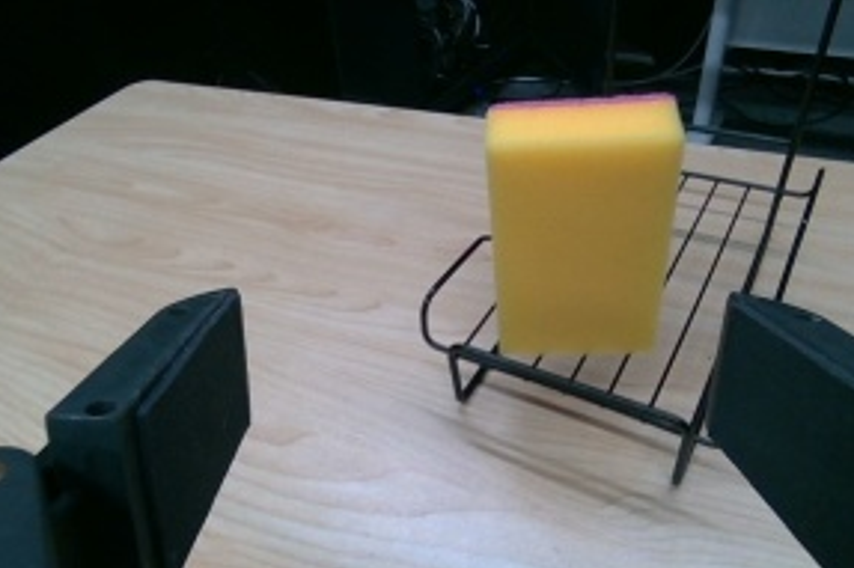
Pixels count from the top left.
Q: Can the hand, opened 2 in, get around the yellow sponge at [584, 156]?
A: no
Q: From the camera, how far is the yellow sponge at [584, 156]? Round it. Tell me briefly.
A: Estimated at 9 in.
